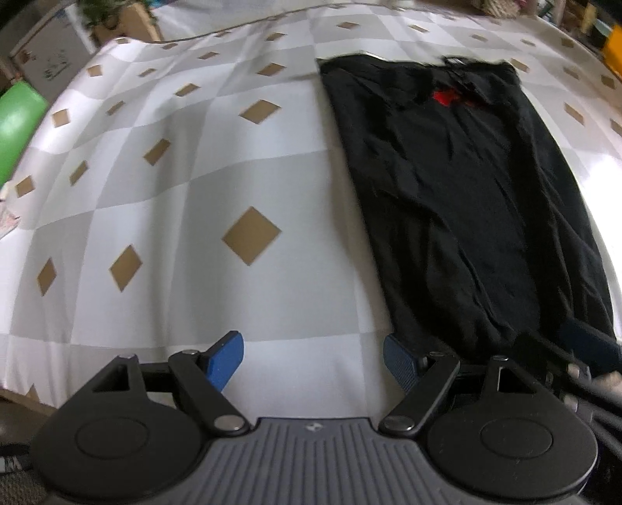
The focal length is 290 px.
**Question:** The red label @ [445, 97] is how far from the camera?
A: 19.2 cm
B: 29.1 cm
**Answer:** B

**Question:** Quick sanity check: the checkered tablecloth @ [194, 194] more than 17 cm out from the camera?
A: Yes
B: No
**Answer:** A

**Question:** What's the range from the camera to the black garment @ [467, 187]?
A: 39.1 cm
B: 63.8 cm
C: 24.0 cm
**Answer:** C

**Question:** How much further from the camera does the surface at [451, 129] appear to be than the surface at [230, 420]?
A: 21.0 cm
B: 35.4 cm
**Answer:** A

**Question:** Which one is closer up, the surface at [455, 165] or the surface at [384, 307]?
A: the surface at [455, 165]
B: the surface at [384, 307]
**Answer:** B

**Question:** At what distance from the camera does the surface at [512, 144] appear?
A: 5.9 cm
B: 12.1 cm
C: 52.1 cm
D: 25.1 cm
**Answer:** D

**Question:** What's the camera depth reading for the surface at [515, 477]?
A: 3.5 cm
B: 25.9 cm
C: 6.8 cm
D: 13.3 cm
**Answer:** A

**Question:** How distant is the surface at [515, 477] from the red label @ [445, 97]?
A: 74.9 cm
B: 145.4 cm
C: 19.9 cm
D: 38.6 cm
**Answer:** D

